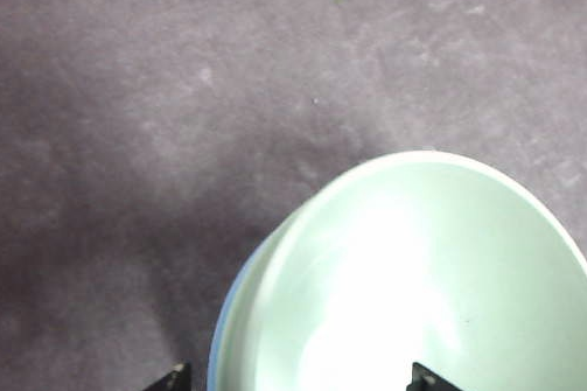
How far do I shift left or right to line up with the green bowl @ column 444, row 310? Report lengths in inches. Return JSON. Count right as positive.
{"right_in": 2.3}
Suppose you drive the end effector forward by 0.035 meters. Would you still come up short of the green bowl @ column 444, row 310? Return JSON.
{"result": true}
